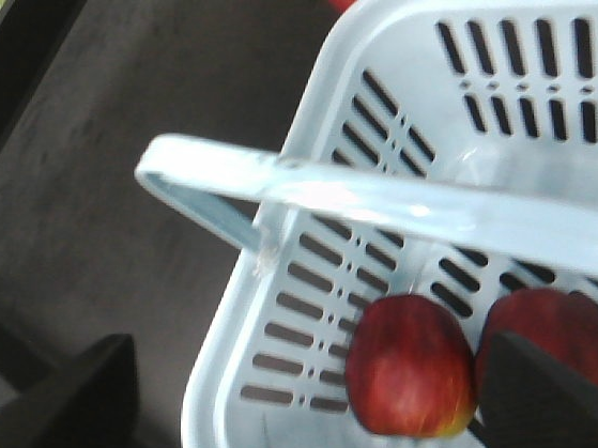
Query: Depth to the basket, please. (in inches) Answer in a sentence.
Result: The basket sits about 13 inches away.
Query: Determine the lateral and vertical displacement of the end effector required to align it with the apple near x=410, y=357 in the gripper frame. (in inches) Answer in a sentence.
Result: Go 2 inches right and 3 inches down.
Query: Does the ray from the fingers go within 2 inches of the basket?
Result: no
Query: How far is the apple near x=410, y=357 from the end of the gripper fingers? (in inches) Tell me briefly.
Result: 7 inches from the fingertips.
